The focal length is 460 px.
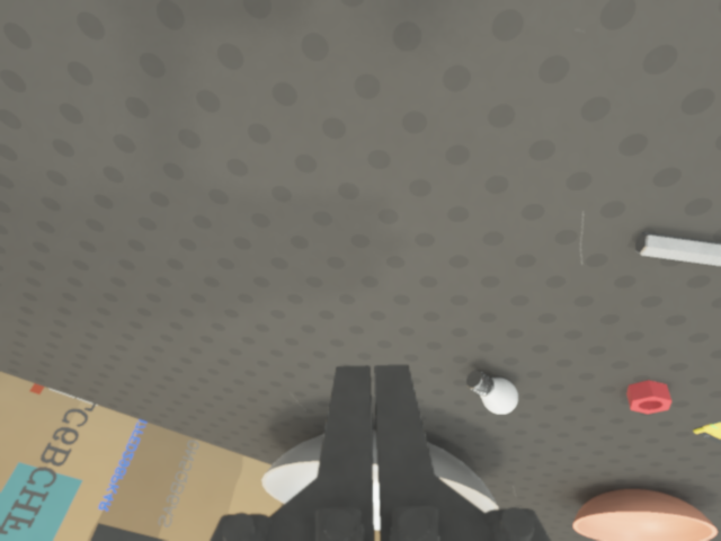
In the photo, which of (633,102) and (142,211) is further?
(142,211)

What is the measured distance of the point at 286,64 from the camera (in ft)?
0.498

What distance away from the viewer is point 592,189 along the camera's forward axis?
17.3 cm

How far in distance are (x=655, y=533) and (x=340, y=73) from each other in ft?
1.631

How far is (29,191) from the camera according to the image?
0.215 m

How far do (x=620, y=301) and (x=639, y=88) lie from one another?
10.9 cm

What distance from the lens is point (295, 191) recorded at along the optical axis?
0.633 ft

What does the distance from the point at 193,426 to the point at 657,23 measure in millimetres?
438

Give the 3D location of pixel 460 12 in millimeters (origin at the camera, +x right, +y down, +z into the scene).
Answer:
(29, -74, 133)

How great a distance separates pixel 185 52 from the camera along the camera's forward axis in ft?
0.503

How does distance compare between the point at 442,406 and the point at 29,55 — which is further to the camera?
the point at 442,406

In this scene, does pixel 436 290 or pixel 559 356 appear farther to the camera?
pixel 559 356

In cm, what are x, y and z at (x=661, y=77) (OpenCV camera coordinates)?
(9.0, -5.8, 13.9)

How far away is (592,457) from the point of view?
1.177 feet

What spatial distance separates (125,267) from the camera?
25.1 cm

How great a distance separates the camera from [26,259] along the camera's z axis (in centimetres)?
25.8

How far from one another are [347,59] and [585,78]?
0.074 meters
